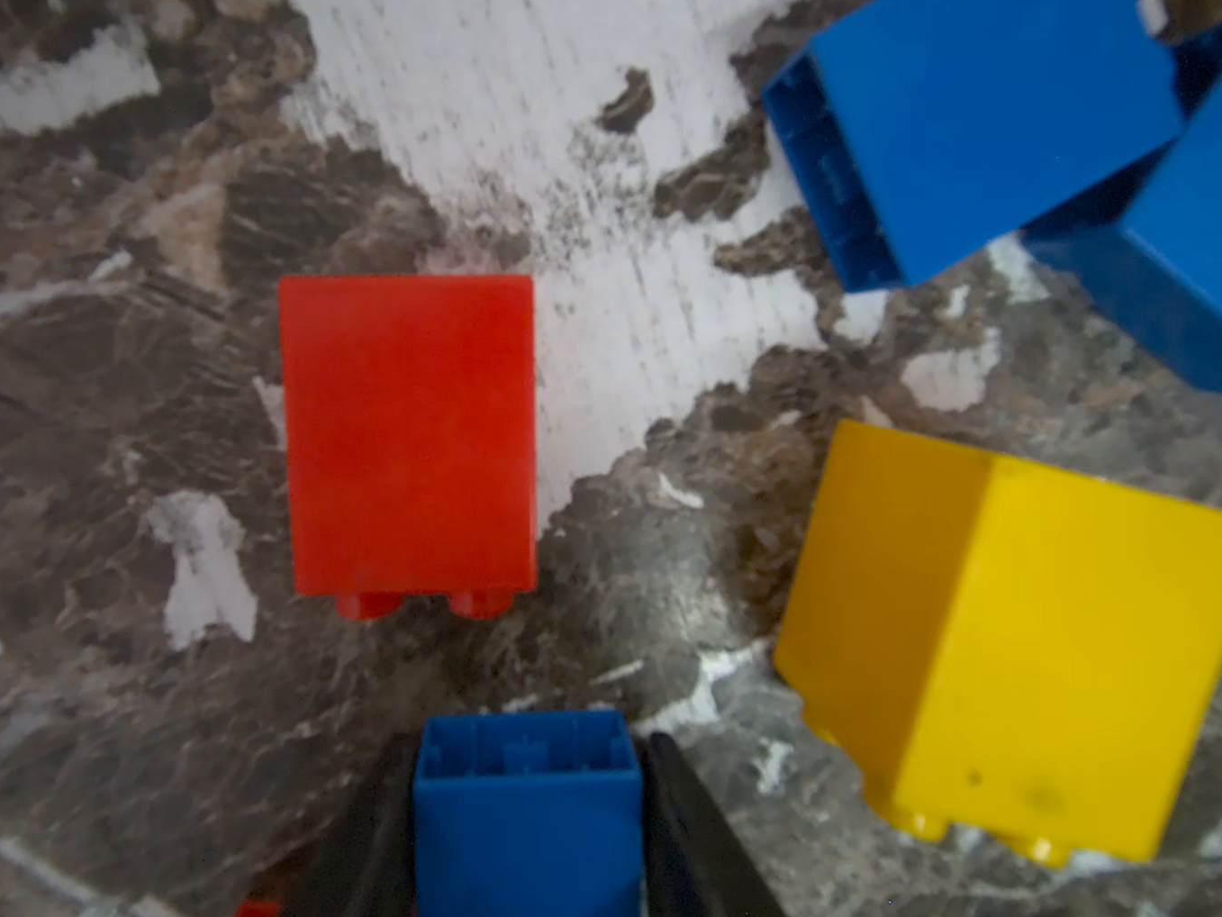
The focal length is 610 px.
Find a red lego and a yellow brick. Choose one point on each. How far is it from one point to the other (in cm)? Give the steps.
Red lego: pixel (409, 352), depth: about 7.6 cm
Yellow brick: pixel (1015, 612), depth: about 6.5 cm
Offset across the image: about 7.2 cm
Depth offset = 7.6 - 6.5 = 1.1 cm
Straight-line distance = sqrt(offset across the image^2 + depth offset^2) = sqrt(7.2^2 + 1.1^2) = 7.3 cm
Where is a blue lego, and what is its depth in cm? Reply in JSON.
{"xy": [985, 90], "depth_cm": 7.4}
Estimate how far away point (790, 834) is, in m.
0.102
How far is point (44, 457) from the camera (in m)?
0.091
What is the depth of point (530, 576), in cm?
8.0
